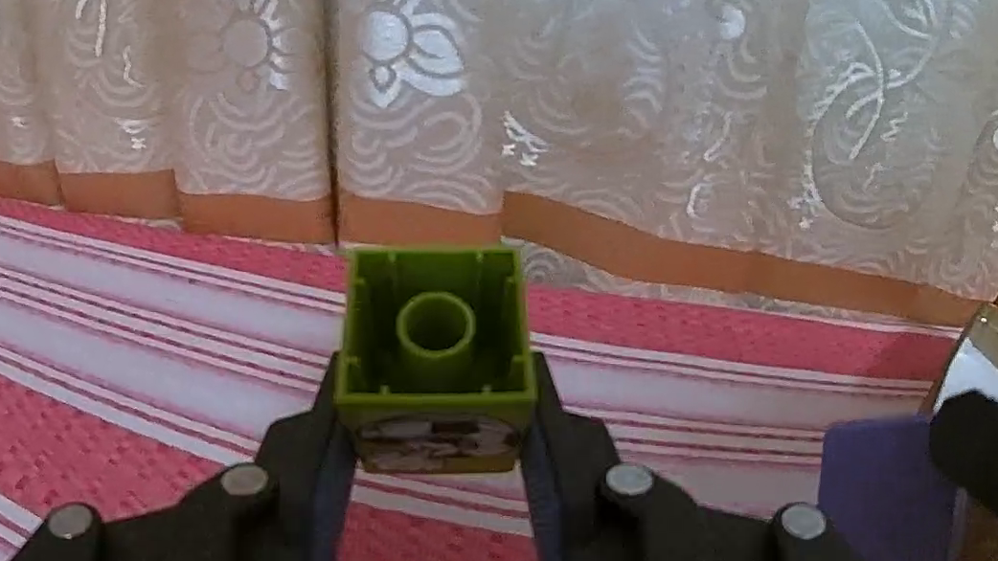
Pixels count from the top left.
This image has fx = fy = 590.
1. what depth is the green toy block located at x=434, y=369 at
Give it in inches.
3.7 inches.
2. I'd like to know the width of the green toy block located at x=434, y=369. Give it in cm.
3.2 centimeters.
